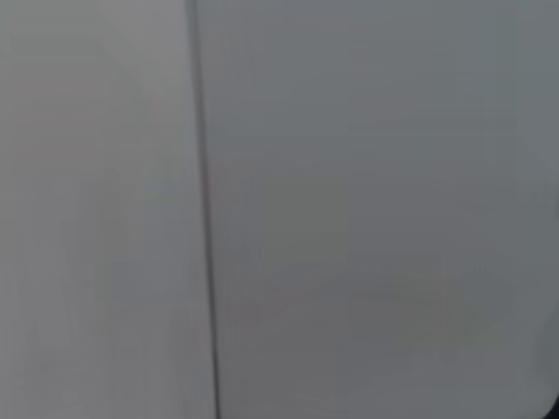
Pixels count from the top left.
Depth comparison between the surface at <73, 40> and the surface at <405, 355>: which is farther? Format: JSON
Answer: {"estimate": "surface at <405, 355>"}
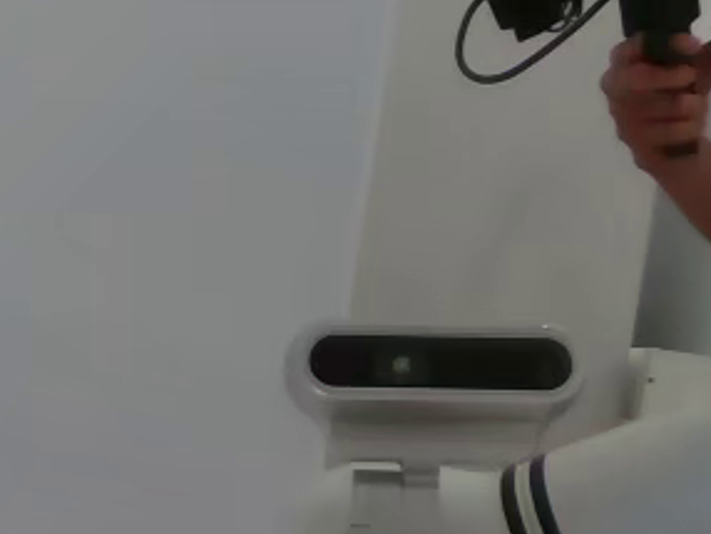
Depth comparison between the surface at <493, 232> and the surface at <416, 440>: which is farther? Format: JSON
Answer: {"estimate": "surface at <493, 232>"}
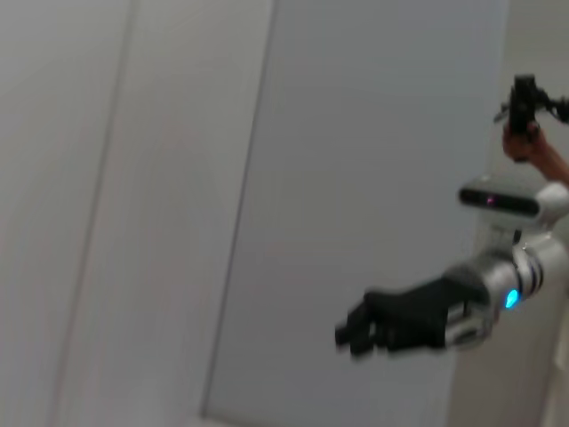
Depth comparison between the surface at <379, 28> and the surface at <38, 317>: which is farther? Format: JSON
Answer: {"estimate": "surface at <379, 28>"}
